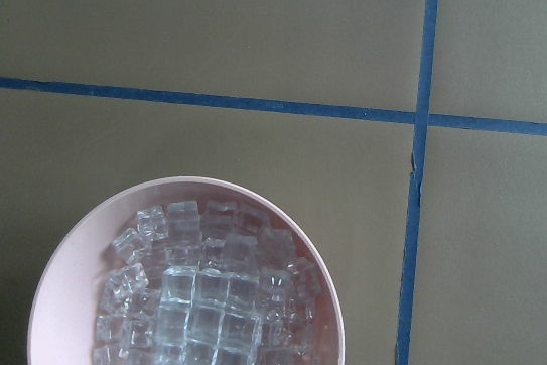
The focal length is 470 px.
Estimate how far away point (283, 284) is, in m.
0.326
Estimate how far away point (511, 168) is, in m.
0.376
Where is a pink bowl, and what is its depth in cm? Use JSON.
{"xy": [63, 311], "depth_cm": 32.0}
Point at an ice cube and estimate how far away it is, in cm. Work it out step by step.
Pixel: (131, 245)
Edges: (119, 234), (141, 257)
Apparent size = sqrt((141 - 119)^2 + (257 - 234)^2) = 32 px
Real size: about 2.3 cm
Distance = focal length * real size / apparent size = 470 * 2.3 / 32 = 33.8 cm
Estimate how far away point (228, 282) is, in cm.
32.7
